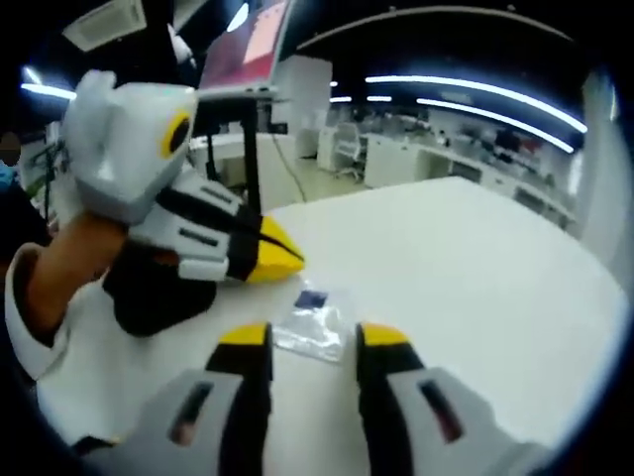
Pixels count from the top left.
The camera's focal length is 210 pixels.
So how far away from us is the spot at pixel (379, 202) in this picture? No need to be exact. Around 35 cm.
Identify whichever of the spot at pixel (290, 358) and the spot at pixel (482, 289) lies farther from the camera. It's the spot at pixel (482, 289).
i need the depth for the spot at pixel (370, 108)
No need to be exact. Looks like 432 cm.
